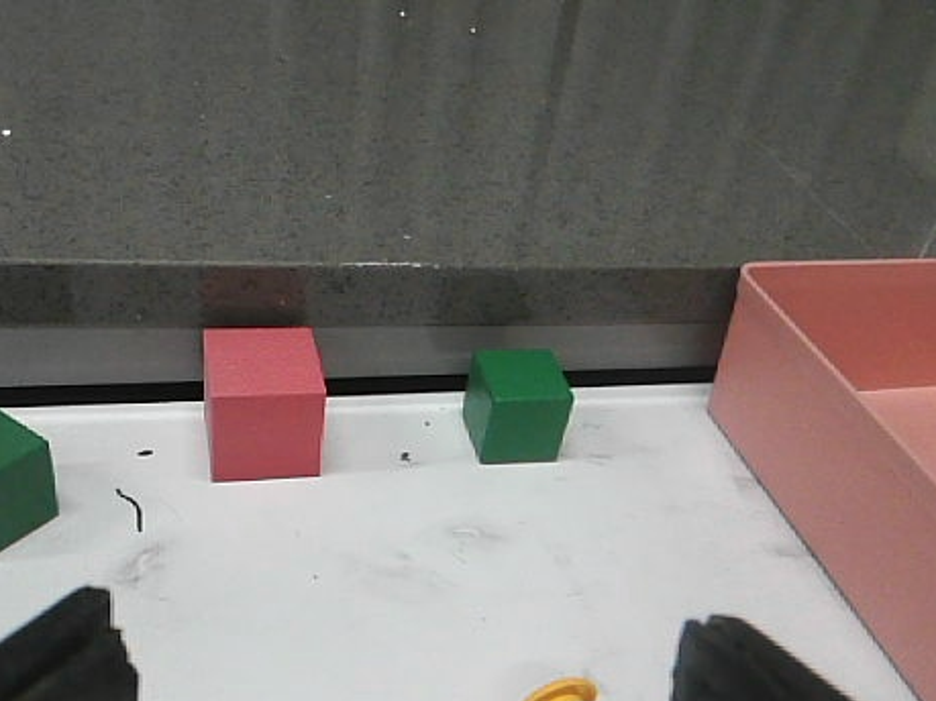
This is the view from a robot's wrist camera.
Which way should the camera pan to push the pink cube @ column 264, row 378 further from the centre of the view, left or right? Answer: right
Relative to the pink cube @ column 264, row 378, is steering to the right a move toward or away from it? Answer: away from
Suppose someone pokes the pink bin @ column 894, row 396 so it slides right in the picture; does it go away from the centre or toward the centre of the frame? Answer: away from the centre
